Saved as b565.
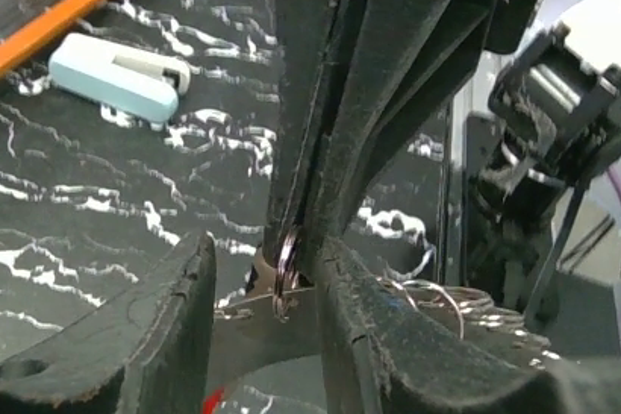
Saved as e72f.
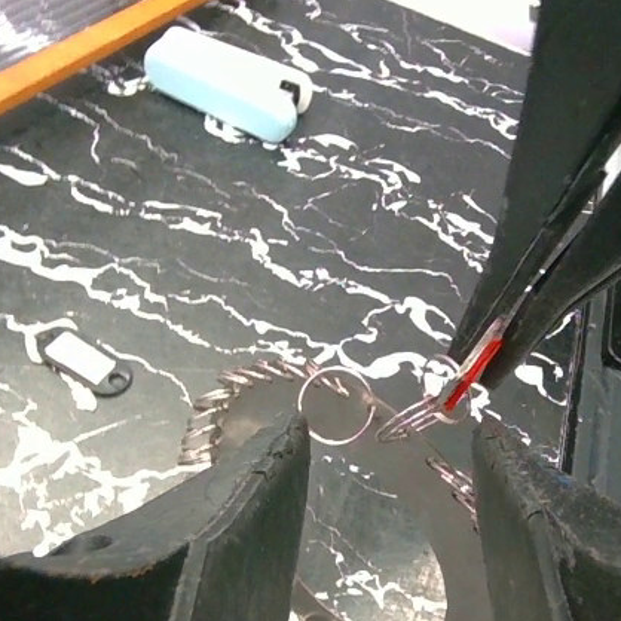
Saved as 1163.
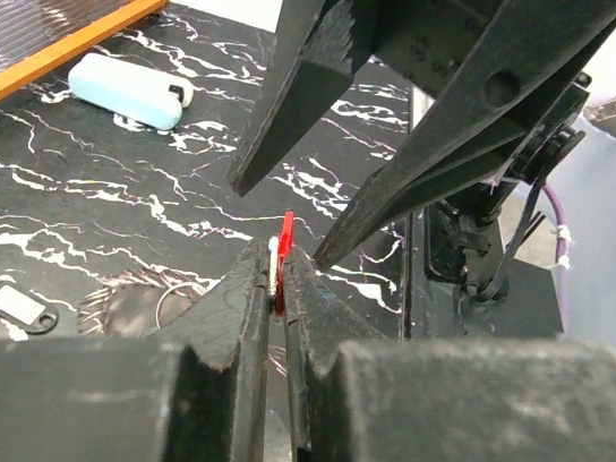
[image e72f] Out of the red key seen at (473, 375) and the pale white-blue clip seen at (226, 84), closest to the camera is the red key.
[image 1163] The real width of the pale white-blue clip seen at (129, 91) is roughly 50 millimetres.
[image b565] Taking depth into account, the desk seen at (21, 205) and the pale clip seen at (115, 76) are 125 millimetres apart.
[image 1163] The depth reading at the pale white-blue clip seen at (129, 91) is 431 millimetres.
